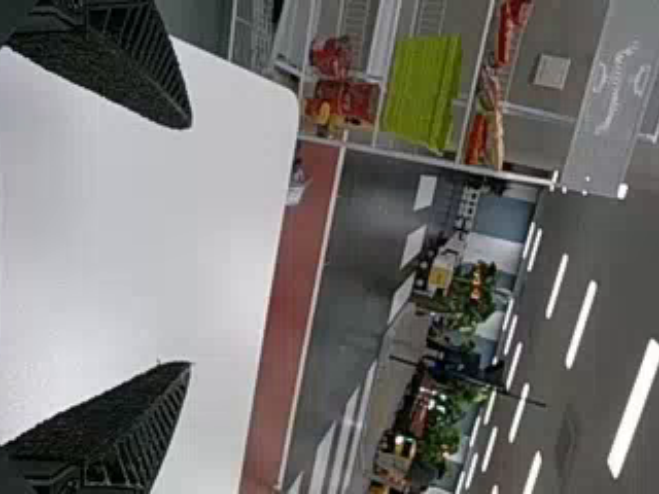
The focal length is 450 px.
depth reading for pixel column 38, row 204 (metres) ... 0.26
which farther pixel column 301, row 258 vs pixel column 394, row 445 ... pixel column 394, row 445
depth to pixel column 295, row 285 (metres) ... 2.96
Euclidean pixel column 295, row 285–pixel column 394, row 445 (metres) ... 7.19
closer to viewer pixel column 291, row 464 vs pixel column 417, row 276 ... pixel column 291, row 464
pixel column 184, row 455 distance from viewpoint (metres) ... 0.48
